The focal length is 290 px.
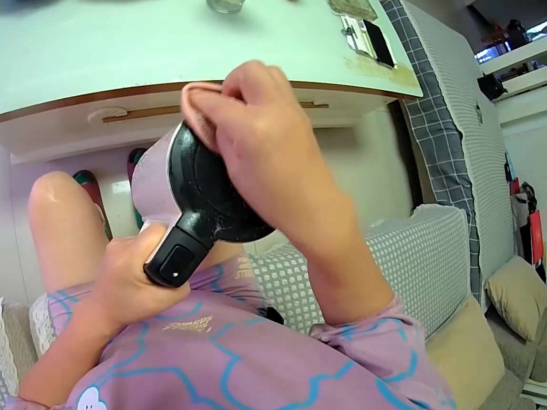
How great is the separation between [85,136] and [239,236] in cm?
70.4

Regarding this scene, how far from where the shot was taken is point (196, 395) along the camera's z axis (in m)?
0.195

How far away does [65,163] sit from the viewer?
71.3 centimetres

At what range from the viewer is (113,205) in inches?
31.40

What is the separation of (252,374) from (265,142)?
189 millimetres

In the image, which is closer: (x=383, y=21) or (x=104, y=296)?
(x=104, y=296)

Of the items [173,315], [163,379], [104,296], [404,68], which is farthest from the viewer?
[404,68]

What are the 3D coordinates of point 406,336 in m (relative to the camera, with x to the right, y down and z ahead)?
(0.146, 0.128, 0.258)

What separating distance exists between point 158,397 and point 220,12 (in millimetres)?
690

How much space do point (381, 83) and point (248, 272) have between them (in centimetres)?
63.5

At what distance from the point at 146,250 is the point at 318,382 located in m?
0.192

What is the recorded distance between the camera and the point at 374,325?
279 mm

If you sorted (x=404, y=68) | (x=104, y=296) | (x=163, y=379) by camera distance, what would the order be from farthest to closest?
(x=404, y=68) > (x=104, y=296) > (x=163, y=379)

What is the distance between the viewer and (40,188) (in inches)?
13.18

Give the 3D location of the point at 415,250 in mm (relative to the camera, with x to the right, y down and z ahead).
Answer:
(436, 127, 801)

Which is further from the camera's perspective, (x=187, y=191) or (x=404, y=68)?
(x=404, y=68)

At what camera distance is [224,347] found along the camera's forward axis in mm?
253

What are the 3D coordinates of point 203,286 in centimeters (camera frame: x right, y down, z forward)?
(-11.2, 13.6, 46.2)

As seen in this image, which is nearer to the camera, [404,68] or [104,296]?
[104,296]

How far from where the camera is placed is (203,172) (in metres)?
0.235

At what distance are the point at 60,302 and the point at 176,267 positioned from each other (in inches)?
11.99

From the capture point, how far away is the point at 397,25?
42.79 inches

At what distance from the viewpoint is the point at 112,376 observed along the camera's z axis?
0.194 meters
